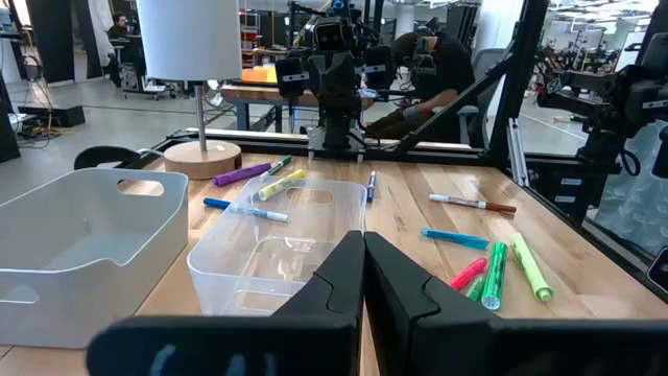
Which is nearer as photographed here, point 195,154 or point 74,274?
point 74,274

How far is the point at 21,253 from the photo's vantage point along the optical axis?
327 millimetres

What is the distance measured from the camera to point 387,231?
47.0 cm

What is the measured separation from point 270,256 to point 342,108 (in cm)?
40.6

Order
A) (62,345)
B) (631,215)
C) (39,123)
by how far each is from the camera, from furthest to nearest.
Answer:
(39,123) > (631,215) > (62,345)

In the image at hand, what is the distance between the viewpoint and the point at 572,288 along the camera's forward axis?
374 millimetres

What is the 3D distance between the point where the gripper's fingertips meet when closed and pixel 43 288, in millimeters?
250

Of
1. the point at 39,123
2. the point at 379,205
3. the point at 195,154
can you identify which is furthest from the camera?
the point at 39,123

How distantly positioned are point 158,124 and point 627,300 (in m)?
4.319

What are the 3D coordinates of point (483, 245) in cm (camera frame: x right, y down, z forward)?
(19.3, 7.1, 44.1)

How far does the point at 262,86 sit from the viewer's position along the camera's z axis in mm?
1786

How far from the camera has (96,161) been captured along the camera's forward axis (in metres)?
0.575

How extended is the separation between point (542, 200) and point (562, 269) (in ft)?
0.774

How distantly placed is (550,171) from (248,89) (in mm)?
1410

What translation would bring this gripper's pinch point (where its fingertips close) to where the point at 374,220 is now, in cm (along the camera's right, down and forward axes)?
(4.5, 2.4, 38.7)

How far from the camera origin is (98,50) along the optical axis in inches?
170.22

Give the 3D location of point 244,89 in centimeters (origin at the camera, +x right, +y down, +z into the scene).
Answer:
(-46.4, -51.8, 170.6)

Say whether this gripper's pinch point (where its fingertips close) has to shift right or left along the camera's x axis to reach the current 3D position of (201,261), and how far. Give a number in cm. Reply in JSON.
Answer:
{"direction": "left", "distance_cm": 11.9}

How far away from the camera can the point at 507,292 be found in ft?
1.189

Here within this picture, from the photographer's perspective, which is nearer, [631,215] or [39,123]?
[631,215]

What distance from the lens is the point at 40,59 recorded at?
3.395 meters

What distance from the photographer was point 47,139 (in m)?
3.243

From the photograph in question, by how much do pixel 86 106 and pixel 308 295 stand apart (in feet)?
17.158

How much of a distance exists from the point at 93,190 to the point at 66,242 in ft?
0.214

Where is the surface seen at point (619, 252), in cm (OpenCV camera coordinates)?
(37.3, 8.0, 44.1)

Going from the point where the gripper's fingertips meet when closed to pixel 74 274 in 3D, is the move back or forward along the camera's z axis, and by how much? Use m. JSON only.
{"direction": "forward", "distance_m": 0.123}

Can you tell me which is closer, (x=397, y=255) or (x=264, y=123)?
(x=397, y=255)
